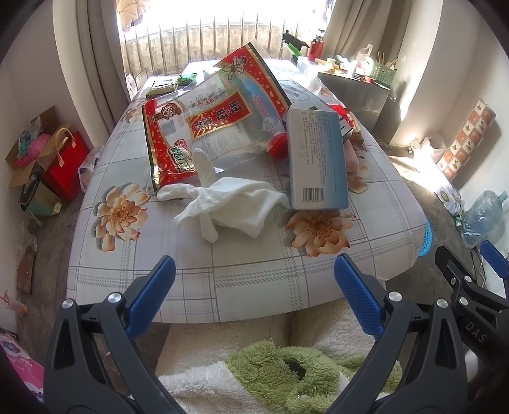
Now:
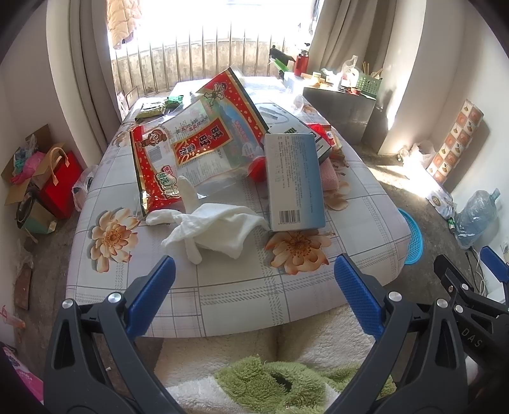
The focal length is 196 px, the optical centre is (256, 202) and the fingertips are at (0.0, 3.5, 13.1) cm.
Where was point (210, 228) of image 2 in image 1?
[229, 203]
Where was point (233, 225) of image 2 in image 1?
[254, 201]
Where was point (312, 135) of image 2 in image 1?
[336, 114]
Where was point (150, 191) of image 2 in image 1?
[162, 165]
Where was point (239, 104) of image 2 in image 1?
[260, 78]
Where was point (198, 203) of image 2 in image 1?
[214, 178]
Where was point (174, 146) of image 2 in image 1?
[189, 119]
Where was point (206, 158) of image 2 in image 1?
[223, 132]
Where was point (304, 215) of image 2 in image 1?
[328, 194]
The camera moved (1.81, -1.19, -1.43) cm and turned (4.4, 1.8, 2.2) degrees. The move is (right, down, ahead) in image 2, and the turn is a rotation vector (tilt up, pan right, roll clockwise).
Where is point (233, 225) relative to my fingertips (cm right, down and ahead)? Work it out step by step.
Match in image 1: (254, 201)
Lens distortion: small
Corrected for the turn = (254, 201) rotated by (-4.4, -1.8, -2.2) degrees = (248, 216)
Parallax in x = 248 − 233 = 15 px
Pixels from centre = 248 − 256 = -8 px
Depth = (focal length × move right − pixels from centre × move ahead) ÷ parallax = (196 × 1.81 − (-8) × (-1.43)) ÷ 15 = (354.76 − 11.44) ÷ 15 = 343.32 ÷ 15 = 22.9 cm
Right of the camera = (x − centre x) × depth ÷ focal length = (233 − 256) × 22.9 ÷ 196 = -2.7 cm
Down from the camera = (y − centre y) × depth ÷ focal length = (225 − 202) × 22.9 ÷ 196 = 2.7 cm
Offset = (right, down, depth) − fingertips = (-2.7, 2.7, 22.9) − (0.0, 3.5, 13.1) = (-2.7, -0.8, 9.8) cm
Would closing now pinch that exact spot? no
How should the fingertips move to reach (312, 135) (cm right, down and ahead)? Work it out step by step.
Match in image 1: (336, 114)
Lens distortion: too large to triangulate
Depth by eye ≈ 25.9 cm
Right of the camera ≈ 8.1 cm
Down from the camera ≈ -9.5 cm
Offset = (right, down, depth) − fingertips = (8.1, -9.5, 25.9) − (0.0, 3.5, 13.1) = (8.1, -13.0, 12.8) cm
Would closing now pinch that exact spot? no
